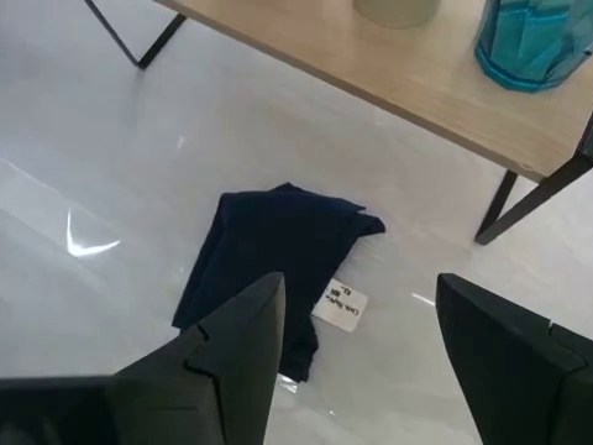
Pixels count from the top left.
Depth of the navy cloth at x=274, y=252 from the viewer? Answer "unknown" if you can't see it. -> 0.338 m
